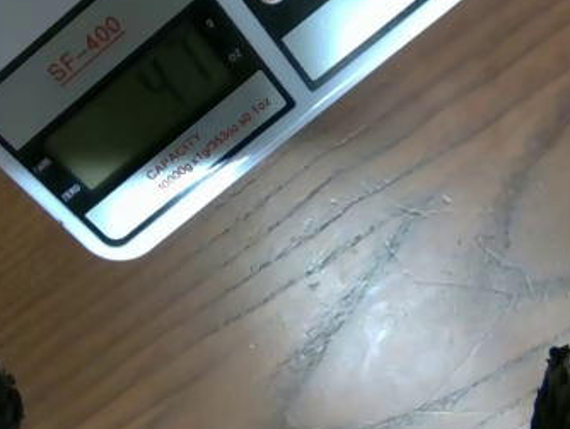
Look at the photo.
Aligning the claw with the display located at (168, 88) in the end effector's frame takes 0.03m left and 0.03m up.
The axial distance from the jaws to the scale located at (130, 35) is 0.08m.
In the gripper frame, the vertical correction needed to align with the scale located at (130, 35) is 0.05m up.
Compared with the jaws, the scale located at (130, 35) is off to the left.
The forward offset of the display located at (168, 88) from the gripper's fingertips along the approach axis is 0.08m.
